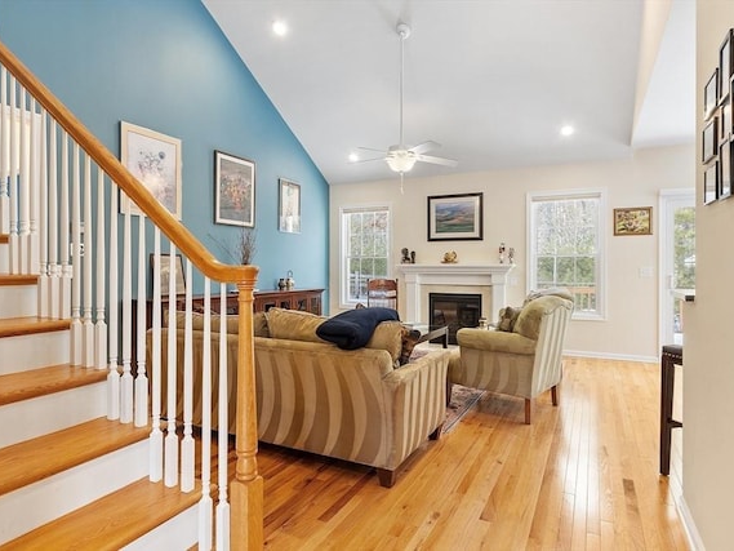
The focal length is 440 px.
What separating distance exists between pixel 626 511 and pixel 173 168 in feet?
15.9

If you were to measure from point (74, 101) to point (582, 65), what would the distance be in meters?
4.98

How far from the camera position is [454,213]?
6815mm

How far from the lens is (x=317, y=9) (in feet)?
15.2

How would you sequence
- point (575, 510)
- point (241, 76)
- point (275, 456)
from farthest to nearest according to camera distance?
point (241, 76), point (275, 456), point (575, 510)

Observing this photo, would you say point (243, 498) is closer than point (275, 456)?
Yes

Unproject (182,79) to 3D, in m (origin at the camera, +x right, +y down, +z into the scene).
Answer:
(-2.04, -2.17, 4.81)

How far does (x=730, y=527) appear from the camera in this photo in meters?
1.53

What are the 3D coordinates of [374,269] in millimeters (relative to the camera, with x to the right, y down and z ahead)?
(133, -114, 7587)

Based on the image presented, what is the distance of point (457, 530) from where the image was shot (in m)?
2.06

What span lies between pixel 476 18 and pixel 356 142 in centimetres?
257

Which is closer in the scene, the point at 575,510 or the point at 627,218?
the point at 575,510

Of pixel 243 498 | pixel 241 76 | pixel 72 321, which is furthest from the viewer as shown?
pixel 241 76

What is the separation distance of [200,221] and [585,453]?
175 inches

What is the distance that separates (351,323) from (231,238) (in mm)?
3621

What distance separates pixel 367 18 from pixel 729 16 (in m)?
3.74

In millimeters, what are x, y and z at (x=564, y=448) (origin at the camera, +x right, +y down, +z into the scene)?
(1347, 1179, 2987)

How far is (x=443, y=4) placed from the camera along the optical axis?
4319 millimetres

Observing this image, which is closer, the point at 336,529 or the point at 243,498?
the point at 243,498

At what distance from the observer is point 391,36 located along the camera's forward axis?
15.7 ft

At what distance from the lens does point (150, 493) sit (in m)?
1.56

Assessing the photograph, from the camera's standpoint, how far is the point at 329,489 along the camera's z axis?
2.43 meters

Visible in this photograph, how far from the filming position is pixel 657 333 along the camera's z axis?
5.57 metres
